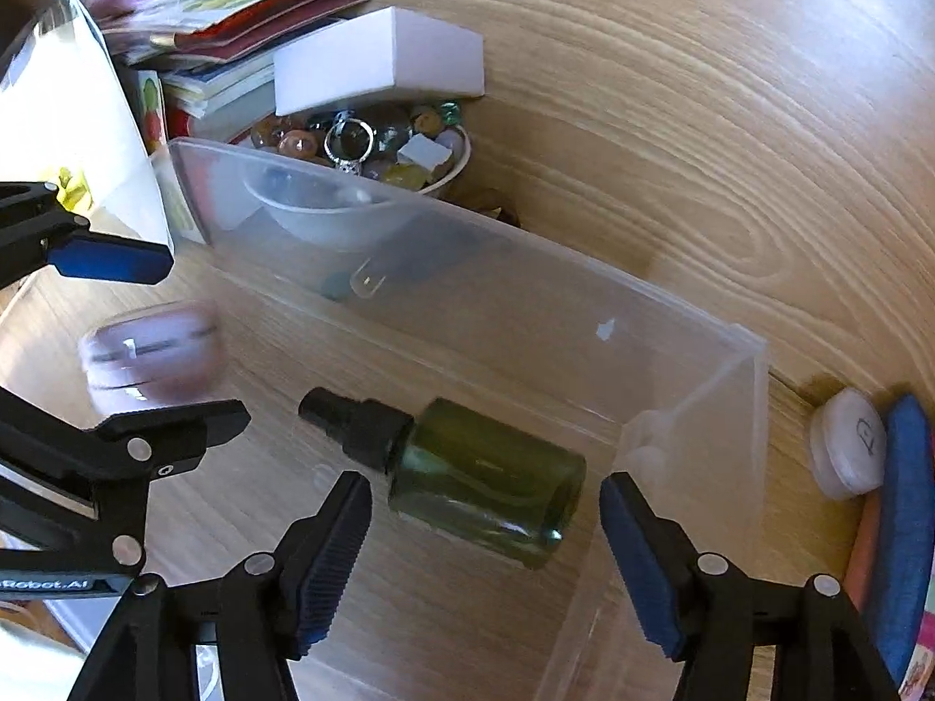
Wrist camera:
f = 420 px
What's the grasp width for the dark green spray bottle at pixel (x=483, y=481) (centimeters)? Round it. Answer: 4 centimeters.
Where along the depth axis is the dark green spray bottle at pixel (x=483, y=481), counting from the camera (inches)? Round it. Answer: 4 inches.
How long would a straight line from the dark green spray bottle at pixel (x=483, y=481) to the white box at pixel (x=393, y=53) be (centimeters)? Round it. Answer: 15 centimeters.
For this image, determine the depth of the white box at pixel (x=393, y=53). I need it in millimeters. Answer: 115 millimeters.
